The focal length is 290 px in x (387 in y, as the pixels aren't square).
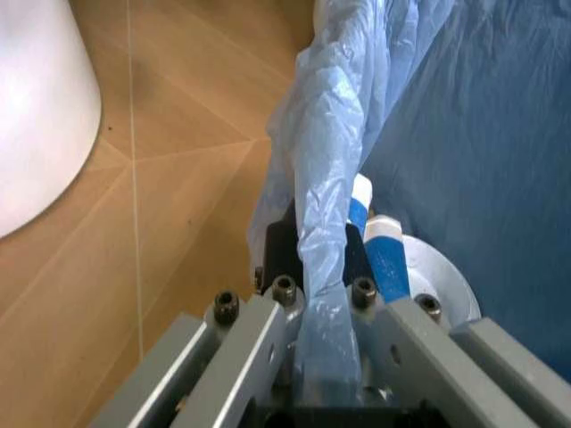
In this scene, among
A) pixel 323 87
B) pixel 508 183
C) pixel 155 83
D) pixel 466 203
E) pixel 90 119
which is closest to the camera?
pixel 323 87

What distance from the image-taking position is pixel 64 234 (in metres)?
0.42

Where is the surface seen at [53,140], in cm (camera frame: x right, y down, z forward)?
(-31.1, -7.5, 38.5)

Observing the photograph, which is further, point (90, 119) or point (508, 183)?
point (90, 119)

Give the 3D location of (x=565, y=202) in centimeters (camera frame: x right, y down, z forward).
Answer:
(17.7, -0.5, 17.9)

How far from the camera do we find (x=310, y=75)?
4.41 inches

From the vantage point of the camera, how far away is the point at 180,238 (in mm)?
441

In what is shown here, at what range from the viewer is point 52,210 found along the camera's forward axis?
16.78 inches

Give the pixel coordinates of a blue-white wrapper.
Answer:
(386, 259)

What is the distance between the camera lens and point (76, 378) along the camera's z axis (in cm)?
35.7

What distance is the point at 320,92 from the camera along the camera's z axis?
0.348ft

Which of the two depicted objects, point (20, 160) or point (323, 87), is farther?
point (20, 160)

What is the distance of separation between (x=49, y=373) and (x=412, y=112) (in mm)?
461

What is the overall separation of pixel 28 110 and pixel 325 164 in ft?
1.33

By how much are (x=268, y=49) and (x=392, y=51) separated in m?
0.52

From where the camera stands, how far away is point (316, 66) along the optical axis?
112 mm

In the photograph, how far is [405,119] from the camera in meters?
0.21

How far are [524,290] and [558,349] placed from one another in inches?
1.27
